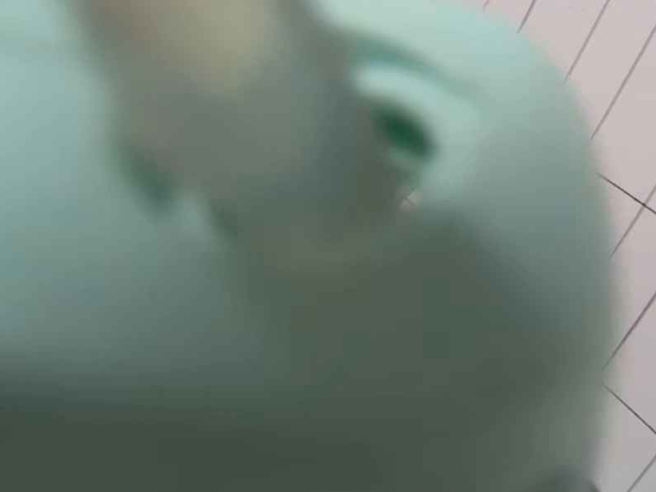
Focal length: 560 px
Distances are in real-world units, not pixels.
The Euclidean distance from the spot at pixel x=629, y=489 to the spot at pixel x=618, y=22 measures 42.0 centimetres.
The depth of the spot at pixel x=618, y=22 is 48.3 centimetres.
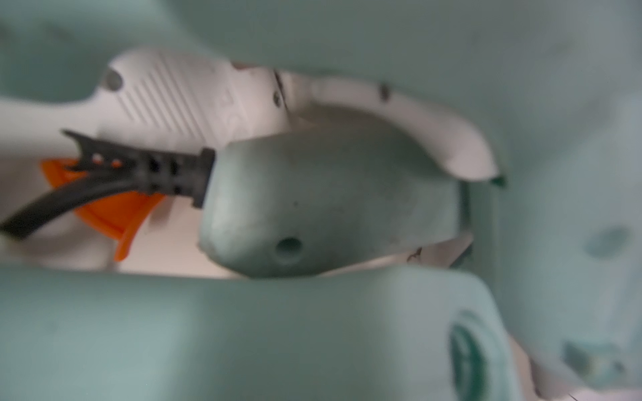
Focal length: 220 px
The Euclidean distance from the spot at pixel x=356, y=343 to the spot at pixel x=404, y=344 measures 0.9 centimetres.
The depth of the spot at pixel x=369, y=309 is 4.3 centimetres.
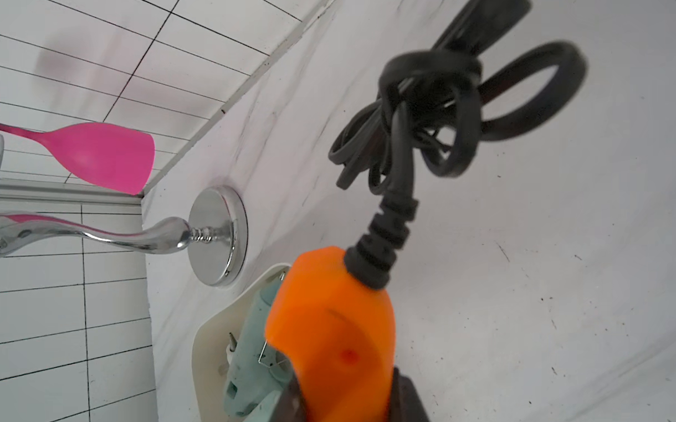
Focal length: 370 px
The Euclidean distance from the spot at pixel x=3, y=286 to the spot at pixel x=75, y=257 measures 10.9 centimetres.
The depth of the spot at pixel x=404, y=23 is 37.9 centimetres.
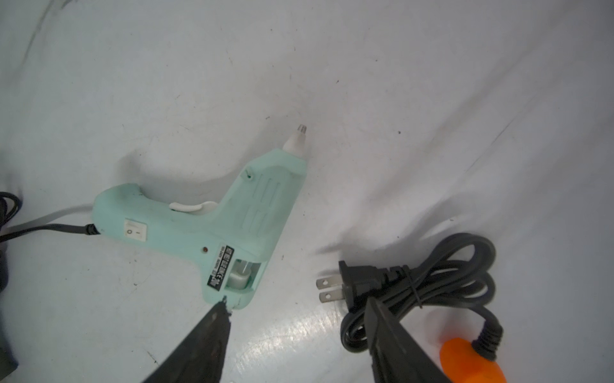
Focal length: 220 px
The Euclidean distance from the spot at pixel x=232, y=34 to the spot at pixel x=409, y=184 measures 13.9 centimetres.
The depth of the spot at pixel x=308, y=158 is 13.6 centimetres.
